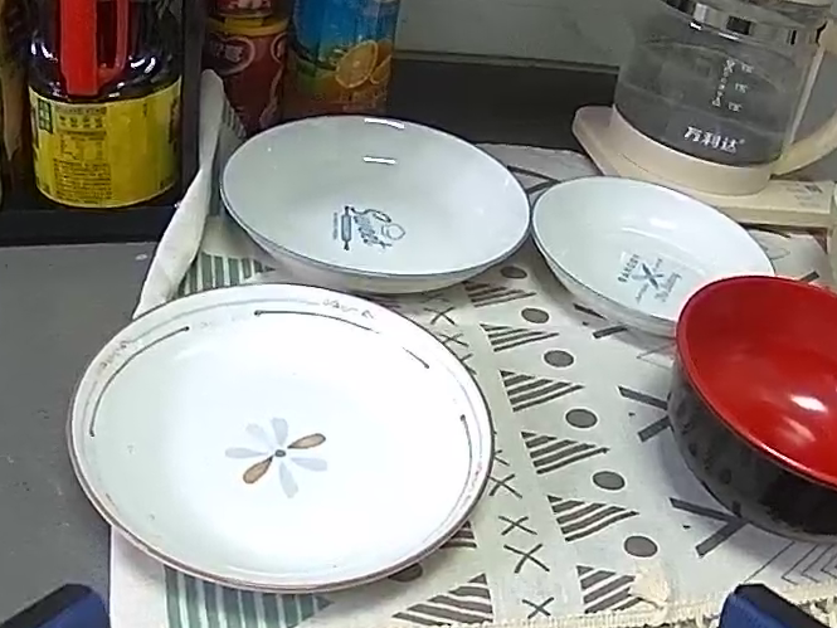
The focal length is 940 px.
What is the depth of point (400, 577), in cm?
41.3
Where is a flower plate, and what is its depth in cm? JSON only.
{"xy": [283, 437], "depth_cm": 46.6}
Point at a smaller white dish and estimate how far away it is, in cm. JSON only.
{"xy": [648, 254], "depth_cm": 65.5}
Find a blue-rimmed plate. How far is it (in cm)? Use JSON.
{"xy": [378, 208], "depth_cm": 64.9}
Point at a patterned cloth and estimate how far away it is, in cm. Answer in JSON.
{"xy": [554, 462], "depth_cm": 49.1}
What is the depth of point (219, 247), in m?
0.59
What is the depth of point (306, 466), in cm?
45.5
